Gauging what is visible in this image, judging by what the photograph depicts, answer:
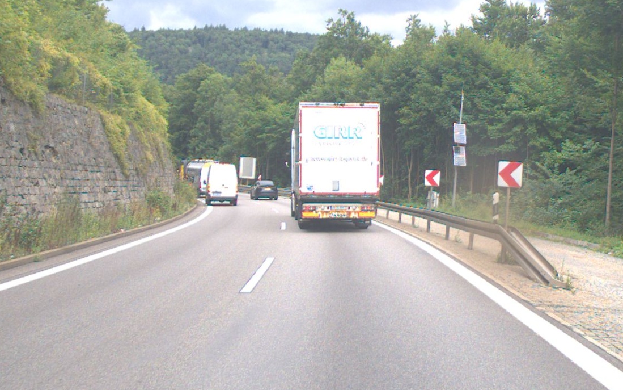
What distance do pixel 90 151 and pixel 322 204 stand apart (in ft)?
25.0

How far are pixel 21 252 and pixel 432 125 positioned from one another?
61511 millimetres

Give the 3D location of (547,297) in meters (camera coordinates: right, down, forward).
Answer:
(3.37, 1.39, 12.85)

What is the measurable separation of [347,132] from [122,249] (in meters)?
8.72

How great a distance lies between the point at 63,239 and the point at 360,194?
956cm

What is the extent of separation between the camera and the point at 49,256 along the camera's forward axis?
762 inches

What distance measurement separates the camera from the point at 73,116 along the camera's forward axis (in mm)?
28583

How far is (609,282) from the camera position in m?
16.8

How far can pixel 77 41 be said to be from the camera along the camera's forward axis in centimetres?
3685

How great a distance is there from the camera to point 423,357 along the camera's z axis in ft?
26.8

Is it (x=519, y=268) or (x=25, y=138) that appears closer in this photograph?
(x=519, y=268)

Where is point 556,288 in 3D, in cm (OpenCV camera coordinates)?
(385, 139, 1412)

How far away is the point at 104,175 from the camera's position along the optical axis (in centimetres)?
3100

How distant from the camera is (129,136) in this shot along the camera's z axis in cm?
3823

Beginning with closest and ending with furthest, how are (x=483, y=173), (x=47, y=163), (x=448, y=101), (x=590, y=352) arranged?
1. (x=590, y=352)
2. (x=47, y=163)
3. (x=448, y=101)
4. (x=483, y=173)

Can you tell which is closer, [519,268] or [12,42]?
[519,268]

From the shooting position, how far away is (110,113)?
34.7 meters

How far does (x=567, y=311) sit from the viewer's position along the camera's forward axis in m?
11.4

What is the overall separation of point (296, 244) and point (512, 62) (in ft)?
161

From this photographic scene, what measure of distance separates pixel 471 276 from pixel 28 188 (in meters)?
11.6

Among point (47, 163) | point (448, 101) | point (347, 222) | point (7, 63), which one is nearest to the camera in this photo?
point (7, 63)

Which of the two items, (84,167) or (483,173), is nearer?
(84,167)

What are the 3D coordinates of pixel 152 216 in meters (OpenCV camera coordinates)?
(-5.69, 0.72, 33.64)
